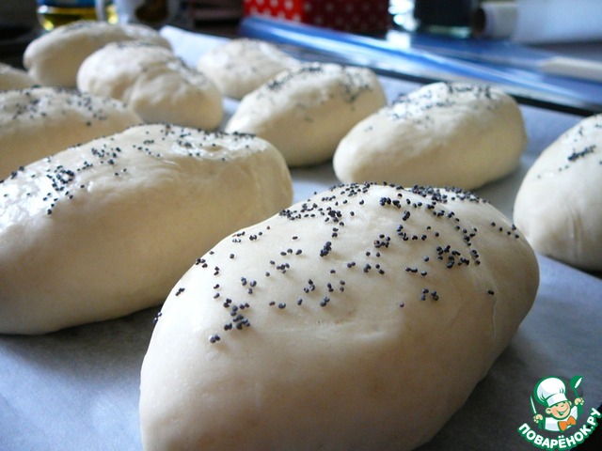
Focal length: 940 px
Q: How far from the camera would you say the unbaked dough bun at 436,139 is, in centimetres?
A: 40.5 cm.
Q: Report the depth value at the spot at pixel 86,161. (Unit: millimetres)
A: 341 mm.
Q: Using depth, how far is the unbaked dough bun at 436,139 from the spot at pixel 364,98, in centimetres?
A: 7.5 cm.
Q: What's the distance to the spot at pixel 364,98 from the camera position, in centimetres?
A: 47.0 cm.
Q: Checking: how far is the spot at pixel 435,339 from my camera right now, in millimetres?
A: 268 mm.
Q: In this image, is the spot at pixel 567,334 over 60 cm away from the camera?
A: No.
